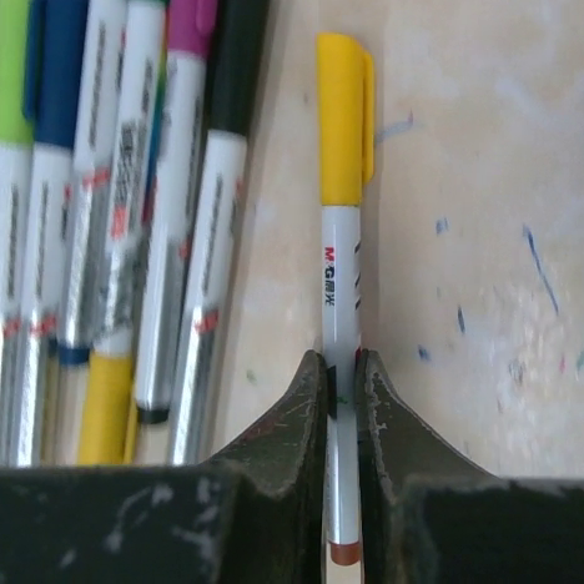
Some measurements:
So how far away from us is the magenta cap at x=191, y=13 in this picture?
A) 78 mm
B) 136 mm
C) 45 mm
B
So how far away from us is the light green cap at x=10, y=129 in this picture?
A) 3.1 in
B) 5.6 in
B
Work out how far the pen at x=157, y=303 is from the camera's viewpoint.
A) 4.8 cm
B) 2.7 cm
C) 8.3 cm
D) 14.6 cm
D
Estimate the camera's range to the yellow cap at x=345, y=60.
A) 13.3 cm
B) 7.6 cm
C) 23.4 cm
A
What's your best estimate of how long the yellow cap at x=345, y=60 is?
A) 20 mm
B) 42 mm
B
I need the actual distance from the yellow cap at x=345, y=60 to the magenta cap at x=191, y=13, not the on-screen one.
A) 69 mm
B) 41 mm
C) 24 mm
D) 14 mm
B
